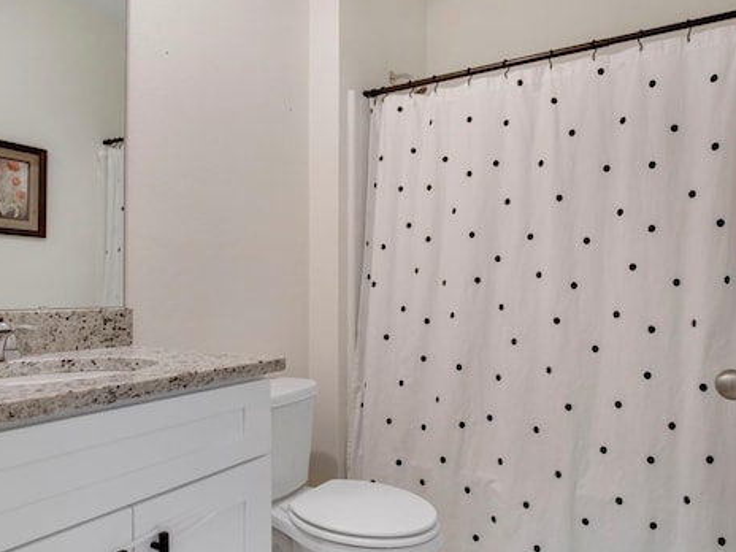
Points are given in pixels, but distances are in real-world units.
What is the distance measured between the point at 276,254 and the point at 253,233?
0.43 feet

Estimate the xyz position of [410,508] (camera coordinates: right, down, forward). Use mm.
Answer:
(122, 667, 1511)

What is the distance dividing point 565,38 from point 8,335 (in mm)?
2264

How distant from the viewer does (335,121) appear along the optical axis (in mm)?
2079

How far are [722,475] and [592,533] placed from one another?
43 cm

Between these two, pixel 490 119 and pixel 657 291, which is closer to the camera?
pixel 657 291

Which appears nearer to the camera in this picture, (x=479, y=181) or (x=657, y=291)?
(x=657, y=291)

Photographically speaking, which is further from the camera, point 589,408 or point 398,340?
point 398,340

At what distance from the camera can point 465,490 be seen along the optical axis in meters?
1.86

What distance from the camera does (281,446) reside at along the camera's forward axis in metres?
1.60

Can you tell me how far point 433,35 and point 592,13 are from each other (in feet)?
2.41

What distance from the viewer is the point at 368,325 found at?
204 centimetres

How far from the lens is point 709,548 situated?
1.46 m

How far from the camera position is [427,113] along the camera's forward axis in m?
2.00

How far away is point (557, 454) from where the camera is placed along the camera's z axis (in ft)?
5.57

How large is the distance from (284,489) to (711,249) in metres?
1.44

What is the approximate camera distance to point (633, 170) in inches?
63.6

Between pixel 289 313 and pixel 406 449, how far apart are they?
67cm

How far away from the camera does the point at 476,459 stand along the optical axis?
185 cm

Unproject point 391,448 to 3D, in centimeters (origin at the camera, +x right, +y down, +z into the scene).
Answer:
(9, 65, 199)

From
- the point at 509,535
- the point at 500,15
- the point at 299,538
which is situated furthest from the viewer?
the point at 500,15

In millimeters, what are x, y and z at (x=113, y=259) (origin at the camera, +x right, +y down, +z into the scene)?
(-683, -43, 1489)

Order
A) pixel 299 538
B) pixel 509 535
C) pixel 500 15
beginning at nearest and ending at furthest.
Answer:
pixel 299 538
pixel 509 535
pixel 500 15
